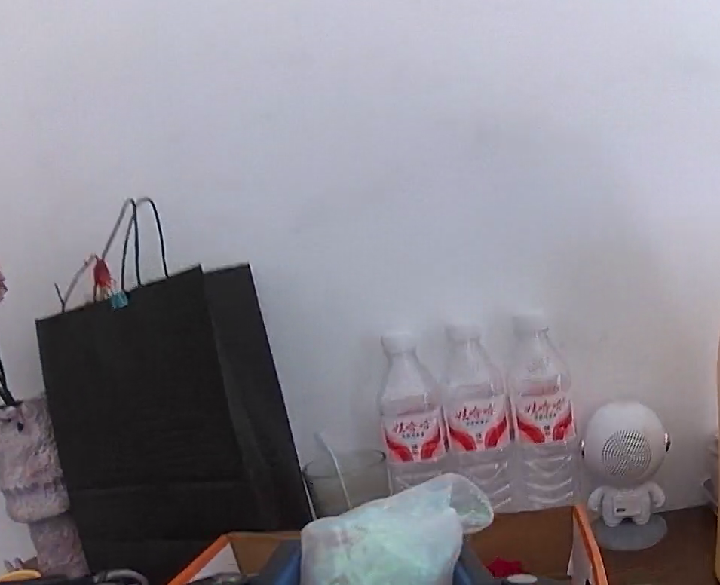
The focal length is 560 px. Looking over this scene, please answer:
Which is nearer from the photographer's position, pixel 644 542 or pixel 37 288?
pixel 644 542

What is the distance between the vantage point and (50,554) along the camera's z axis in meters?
0.583

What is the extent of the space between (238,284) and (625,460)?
412 millimetres

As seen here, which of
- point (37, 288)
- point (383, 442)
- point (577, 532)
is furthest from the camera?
point (37, 288)

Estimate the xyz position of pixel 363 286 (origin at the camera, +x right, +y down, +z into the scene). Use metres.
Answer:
(0.003, -0.007, 0.582)

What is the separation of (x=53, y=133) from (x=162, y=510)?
0.532m

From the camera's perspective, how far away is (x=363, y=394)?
586 mm

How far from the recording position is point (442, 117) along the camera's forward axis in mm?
557

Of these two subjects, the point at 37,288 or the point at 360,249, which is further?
the point at 37,288

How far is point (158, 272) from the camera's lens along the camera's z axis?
0.637 meters

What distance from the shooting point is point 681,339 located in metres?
0.501

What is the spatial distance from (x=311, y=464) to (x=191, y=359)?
176 millimetres

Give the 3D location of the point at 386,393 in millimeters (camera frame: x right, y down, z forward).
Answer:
(25, 97, 530)

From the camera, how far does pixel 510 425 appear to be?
0.503 metres

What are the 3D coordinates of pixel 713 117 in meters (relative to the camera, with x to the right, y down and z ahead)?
(0.359, -0.205, 0.485)

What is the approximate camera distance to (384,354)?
0.547 meters

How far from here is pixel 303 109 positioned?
23.34 inches

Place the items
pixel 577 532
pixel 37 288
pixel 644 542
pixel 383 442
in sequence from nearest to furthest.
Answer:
pixel 577 532
pixel 644 542
pixel 383 442
pixel 37 288

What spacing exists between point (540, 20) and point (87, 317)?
570 mm

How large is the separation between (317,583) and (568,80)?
1.803 ft

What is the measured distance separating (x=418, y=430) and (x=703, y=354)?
0.306 meters

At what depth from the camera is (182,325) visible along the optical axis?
1.667 ft

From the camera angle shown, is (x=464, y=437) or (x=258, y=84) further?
(x=258, y=84)
